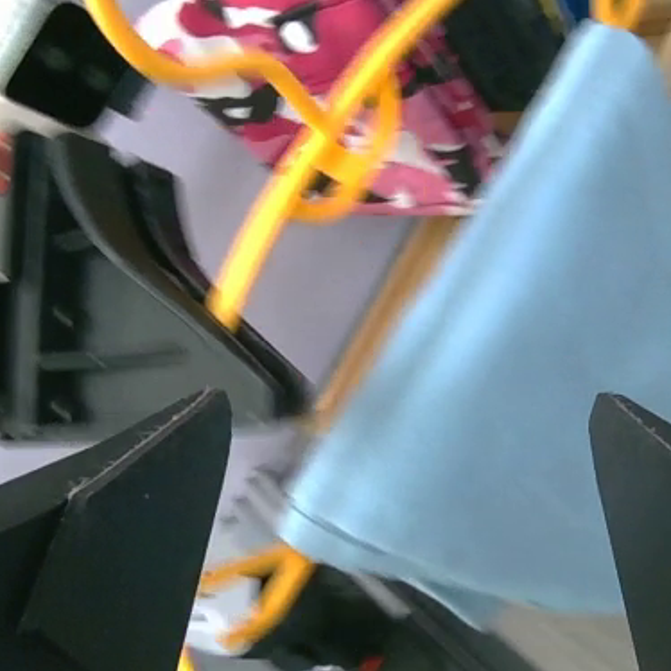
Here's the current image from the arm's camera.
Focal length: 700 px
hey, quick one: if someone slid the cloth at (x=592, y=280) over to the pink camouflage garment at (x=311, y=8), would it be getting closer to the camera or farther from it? farther
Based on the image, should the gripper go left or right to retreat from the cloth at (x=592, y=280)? left
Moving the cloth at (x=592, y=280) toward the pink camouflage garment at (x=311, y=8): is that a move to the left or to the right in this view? left
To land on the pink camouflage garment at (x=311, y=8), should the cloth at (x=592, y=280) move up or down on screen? up
